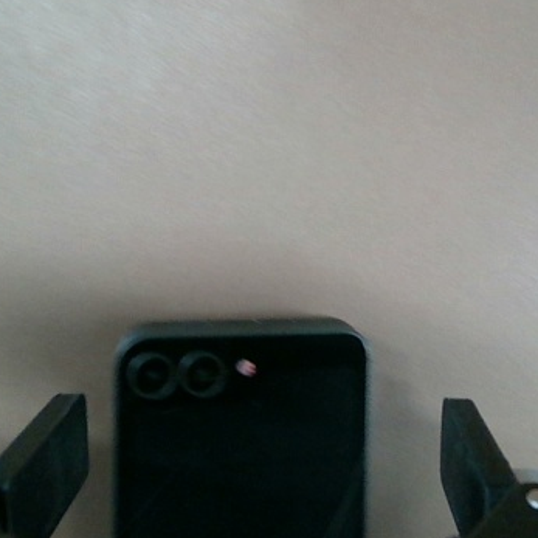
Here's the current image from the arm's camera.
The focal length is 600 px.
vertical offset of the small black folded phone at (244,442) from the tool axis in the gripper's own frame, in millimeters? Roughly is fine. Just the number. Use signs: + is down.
+7
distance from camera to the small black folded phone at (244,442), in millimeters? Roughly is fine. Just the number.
160
